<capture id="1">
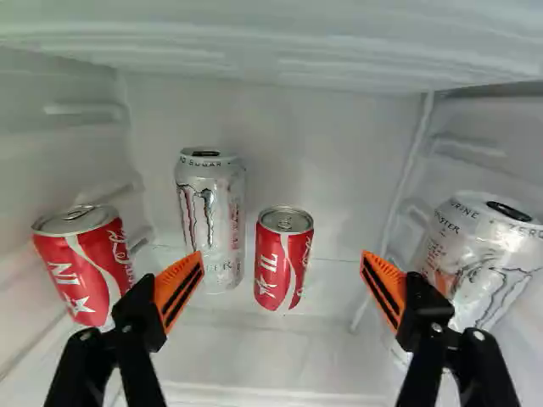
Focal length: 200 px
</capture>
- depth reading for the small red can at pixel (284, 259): 18.7 centimeters
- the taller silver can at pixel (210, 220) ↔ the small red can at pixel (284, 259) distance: 7.7 centimeters
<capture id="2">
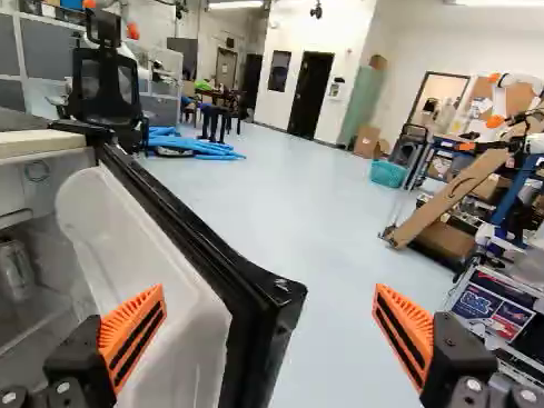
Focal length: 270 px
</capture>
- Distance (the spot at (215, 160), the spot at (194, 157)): 27.6 centimeters
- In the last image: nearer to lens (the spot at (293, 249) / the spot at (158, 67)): the spot at (293, 249)
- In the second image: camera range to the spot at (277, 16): 718.1 centimeters
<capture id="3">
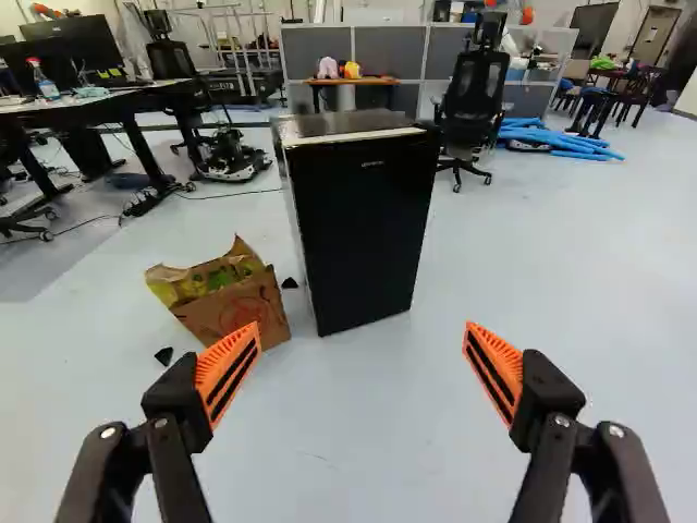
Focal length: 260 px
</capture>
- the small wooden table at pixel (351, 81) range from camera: 260.8 centimeters
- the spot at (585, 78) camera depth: 421.9 centimeters
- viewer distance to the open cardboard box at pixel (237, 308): 98.3 centimeters
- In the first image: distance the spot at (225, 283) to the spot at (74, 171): 18.6 centimeters
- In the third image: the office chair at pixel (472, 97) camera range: 195.5 centimeters
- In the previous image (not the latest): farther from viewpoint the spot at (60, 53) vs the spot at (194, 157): the spot at (194, 157)
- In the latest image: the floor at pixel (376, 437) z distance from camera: 84.7 centimeters
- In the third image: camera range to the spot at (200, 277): 111.9 centimeters
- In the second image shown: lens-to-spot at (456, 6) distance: 566.3 centimeters
